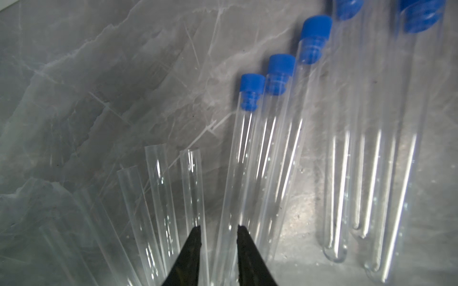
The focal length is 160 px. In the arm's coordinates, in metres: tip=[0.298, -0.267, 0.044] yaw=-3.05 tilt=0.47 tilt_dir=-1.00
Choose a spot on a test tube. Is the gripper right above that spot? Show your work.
Test tube: pixel (404, 134)
Going straight down, the gripper lands at: (232, 211)
Offset right in the image ≈ 0.104 m
Offset up in the image ≈ 0.055 m
Image right, in the arm's axes = (cos(yaw), sin(yaw)) = (cos(-3.05), sin(-3.05)) = (-0.996, -0.091)
Image up, in the arm's axes = (-sin(yaw), cos(yaw)) = (0.091, -0.996)
Move = offset right * image right + offset up * image up = 0.104 * (-0.996, -0.091) + 0.055 * (0.091, -0.996) = (-0.099, -0.064) m
Goal = tip + move = (0.298, -0.267) + (-0.099, -0.064) = (0.199, -0.331) m
Distance to move = sqrt((-0.099)^2 + (-0.064)^2) = 0.118 m
Lined up (within 0.02 m)? 0.118 >= 0.02, so no
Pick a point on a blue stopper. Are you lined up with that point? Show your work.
Blue stopper: pixel (315, 33)
Going straight down, the gripper lands at: (232, 211)
Offset right in the image ≈ 0.051 m
Offset up in the image ≈ 0.108 m
Image right, in the arm's axes = (cos(yaw), sin(yaw)) = (cos(-3.05), sin(-3.05)) = (-0.996, -0.091)
Image up, in the arm's axes = (-sin(yaw), cos(yaw)) = (0.091, -0.996)
Move = offset right * image right + offset up * image up = 0.051 * (-0.996, -0.091) + 0.108 * (0.091, -0.996) = (-0.041, -0.112) m
Goal = tip + move = (0.298, -0.267) + (-0.041, -0.112) = (0.257, -0.379) m
Distance to move = sqrt((-0.041)^2 + (-0.112)^2) = 0.119 m
Lined up (within 0.02 m)? 0.119 >= 0.02, so no
